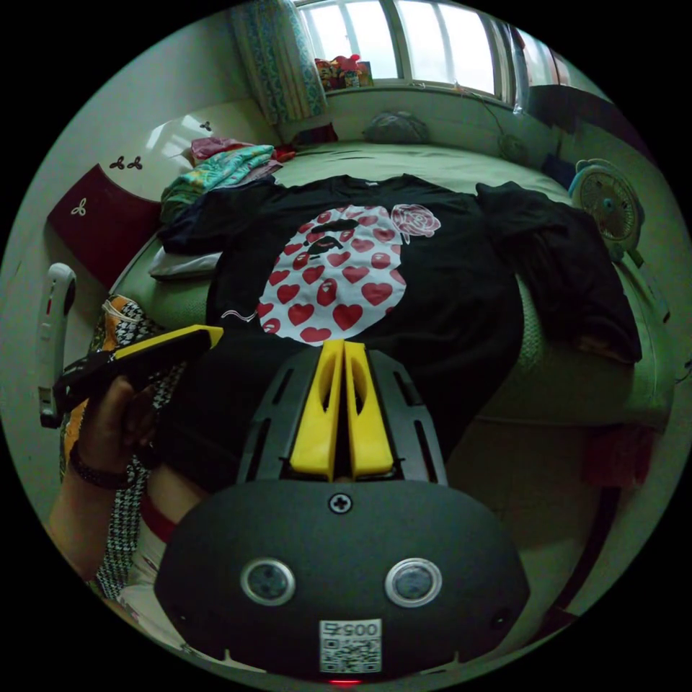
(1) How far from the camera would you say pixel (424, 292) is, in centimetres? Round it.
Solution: About 25 cm
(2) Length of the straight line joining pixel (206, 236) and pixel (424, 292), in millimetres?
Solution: About 491 mm
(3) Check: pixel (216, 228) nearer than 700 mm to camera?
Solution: Yes
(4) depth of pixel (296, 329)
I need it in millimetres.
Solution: About 280 mm
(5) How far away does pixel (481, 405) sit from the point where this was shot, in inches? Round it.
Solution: About 9 in
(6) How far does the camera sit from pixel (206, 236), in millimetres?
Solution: About 363 mm
